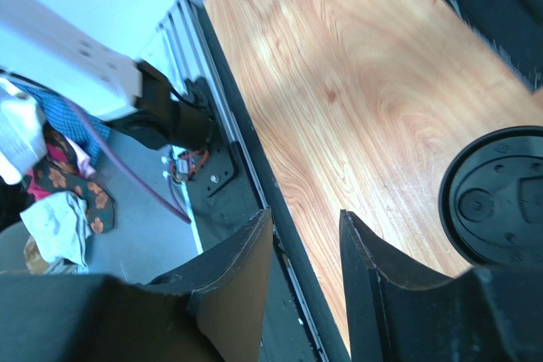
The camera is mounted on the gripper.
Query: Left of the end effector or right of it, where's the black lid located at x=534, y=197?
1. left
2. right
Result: 2. right
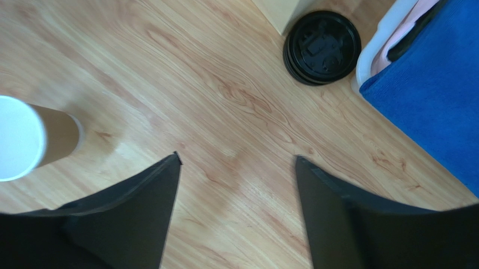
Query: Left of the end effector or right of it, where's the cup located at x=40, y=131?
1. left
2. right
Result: 1. left
